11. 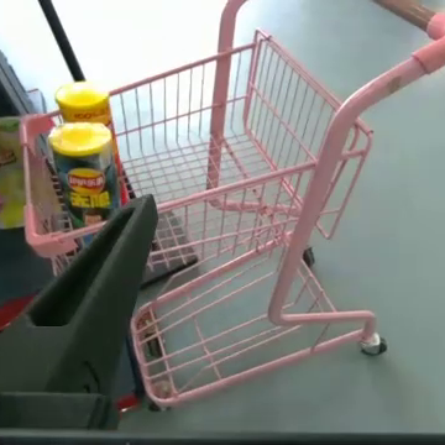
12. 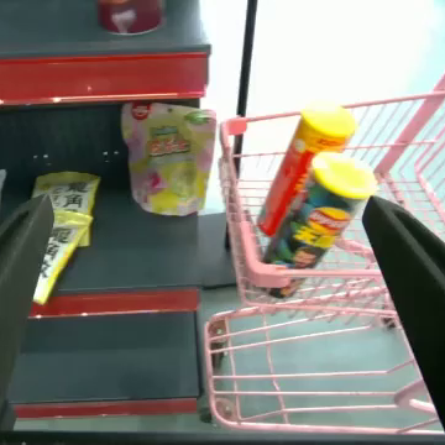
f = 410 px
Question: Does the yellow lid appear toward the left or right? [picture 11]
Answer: left

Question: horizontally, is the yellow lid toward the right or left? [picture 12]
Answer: right

